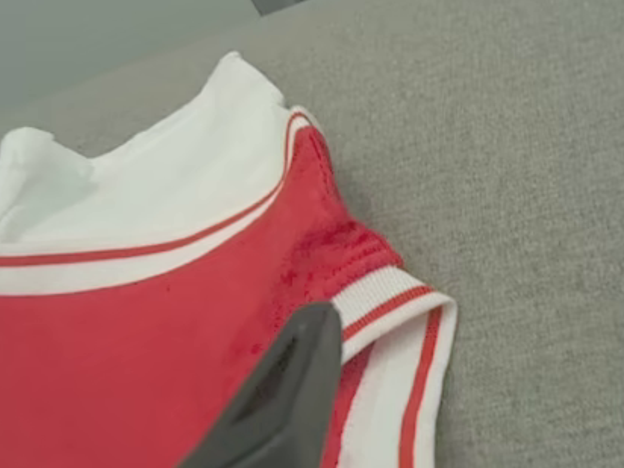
1. Depth check: which is nearer the camera, point (118,238) or point (131,23)?
Point (118,238).
2. How far does the camera sit from point (271,0)?
Roughly 76.6 cm.
3. Which is further off, point (40,261) or point (509,132)?
Point (40,261).
4. camera to point (277,170) distance pls
Roughly 25.3 cm.
